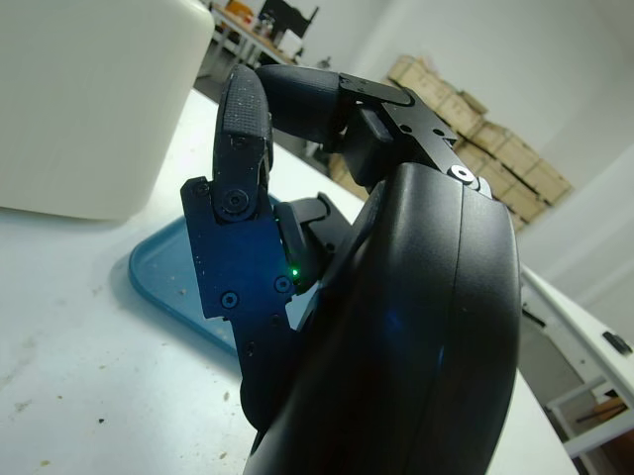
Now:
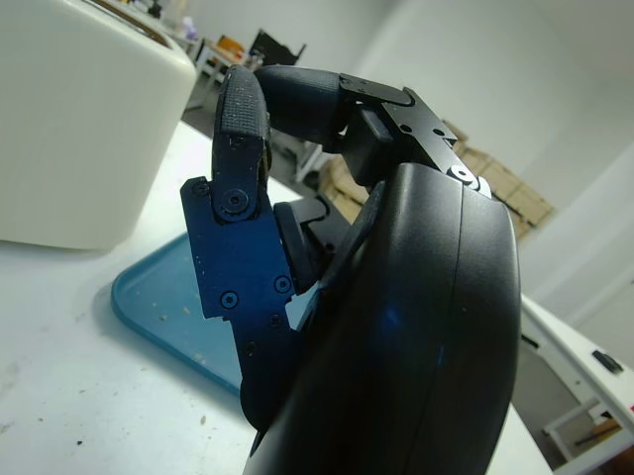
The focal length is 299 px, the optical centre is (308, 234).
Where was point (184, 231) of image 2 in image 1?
hidden
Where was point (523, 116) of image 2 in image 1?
[546, 88]
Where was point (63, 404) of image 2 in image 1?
[83, 380]
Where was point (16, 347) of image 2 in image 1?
[31, 321]
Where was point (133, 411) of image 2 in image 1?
[155, 387]
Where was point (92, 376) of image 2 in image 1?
[112, 351]
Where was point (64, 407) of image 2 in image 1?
[84, 383]
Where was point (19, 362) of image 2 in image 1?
[35, 337]
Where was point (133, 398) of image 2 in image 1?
[155, 374]
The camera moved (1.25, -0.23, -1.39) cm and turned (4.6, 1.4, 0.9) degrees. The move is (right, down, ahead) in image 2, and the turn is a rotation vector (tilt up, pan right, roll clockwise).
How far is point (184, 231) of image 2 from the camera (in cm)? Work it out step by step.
In image 1: hidden, so can't triangulate
Estimated depth ≈ 29.4 cm
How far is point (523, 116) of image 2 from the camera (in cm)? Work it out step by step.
In image 1: (546, 88)
Lens distortion: small
Without the rotation = (546, 88) rotated by (-4.6, -1.4, -0.9) degrees = (524, 116)
Shift in x = 524 − 523 = 1 px, too small to triangulate
Estimated depth ≈ 301.9 cm
